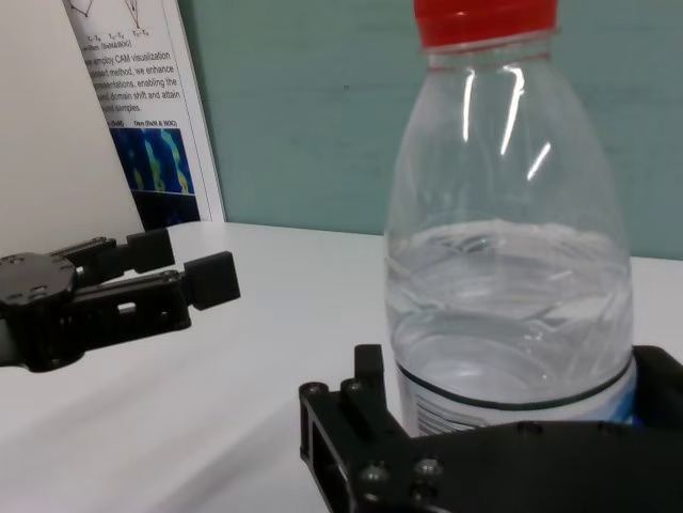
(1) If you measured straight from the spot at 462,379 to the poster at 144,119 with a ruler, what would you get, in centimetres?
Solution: ~77.2 cm
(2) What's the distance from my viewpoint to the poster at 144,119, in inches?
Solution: ~33.0 in
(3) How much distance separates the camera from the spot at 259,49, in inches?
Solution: ~28.1 in
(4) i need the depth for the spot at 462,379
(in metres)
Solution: ~0.157 m
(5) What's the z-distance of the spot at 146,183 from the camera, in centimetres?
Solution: ~88.6 cm
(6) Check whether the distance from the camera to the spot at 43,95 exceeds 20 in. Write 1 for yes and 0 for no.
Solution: 1
